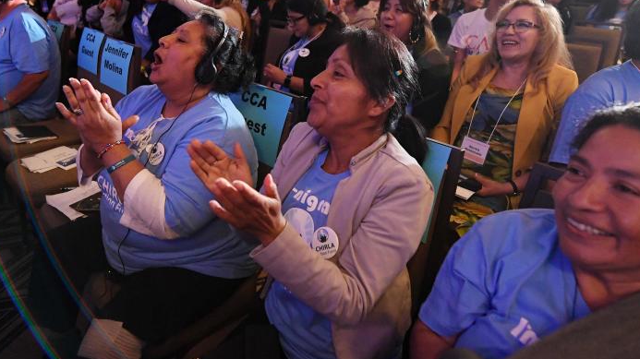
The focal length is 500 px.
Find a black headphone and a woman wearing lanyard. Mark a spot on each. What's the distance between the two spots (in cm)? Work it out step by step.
Black headphone: at (214, 57), depth ~ 138.8 cm
Woman wearing lanyard: at (506, 108), depth ~ 165.5 cm
Difference in the image plane ~ 92.2 cm
Depth difference = 165.5 - 138.8 = 26.7 cm
Total distance = sqrt(difference in the image plane**2 + depth difference**2) = sqrt(92.2**2 + 26.7**2) = 96.0 cm
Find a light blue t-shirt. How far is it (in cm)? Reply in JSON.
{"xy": [288, 307], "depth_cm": 108.3}
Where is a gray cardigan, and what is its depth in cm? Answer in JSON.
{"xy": [362, 252], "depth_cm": 99.1}
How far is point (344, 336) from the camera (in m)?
1.00
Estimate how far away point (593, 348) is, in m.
0.72
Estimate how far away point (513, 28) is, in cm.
166.5
